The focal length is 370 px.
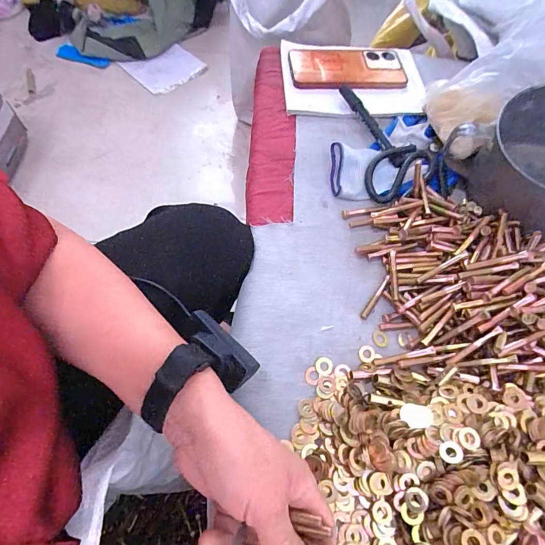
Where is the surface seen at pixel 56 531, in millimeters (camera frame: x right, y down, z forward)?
(-142, 170, 241)

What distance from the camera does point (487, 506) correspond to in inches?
11.06

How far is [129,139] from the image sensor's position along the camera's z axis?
97.8 cm

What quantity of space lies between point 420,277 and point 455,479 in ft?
0.589

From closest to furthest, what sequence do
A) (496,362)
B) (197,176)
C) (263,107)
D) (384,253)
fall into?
(496,362) → (384,253) → (263,107) → (197,176)

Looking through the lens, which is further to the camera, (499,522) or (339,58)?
(339,58)

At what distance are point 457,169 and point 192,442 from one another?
0.411 meters

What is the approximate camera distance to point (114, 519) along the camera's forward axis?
1.775 ft

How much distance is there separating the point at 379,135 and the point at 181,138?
27.68 inches

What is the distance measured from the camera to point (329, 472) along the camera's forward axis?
0.305 metres

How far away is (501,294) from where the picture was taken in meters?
0.339

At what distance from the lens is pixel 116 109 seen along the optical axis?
100.7cm

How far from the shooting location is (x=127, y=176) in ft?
3.059

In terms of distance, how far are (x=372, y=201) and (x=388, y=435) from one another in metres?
0.253

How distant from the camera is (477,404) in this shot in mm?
312

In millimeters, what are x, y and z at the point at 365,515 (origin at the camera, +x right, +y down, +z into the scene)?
(75, 197, 297)

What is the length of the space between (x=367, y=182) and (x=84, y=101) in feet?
2.965

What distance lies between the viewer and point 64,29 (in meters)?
0.945

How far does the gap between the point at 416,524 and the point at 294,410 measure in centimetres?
12.4

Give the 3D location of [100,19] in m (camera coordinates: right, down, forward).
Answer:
(-0.455, -0.669, 0.972)

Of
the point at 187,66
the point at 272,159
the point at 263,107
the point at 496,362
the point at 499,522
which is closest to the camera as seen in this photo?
the point at 499,522

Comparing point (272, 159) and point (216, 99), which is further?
point (216, 99)
